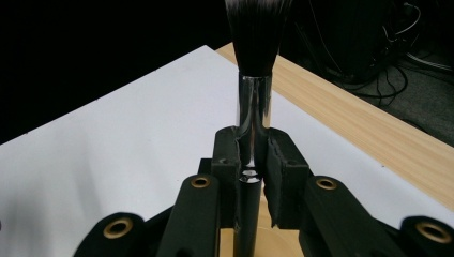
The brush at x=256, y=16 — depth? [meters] Estimated at 0.066 meters.
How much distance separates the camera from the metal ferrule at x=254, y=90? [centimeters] 8.1 centimeters from the camera.
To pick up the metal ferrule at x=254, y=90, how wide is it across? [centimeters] 1.2 centimeters, roughly.
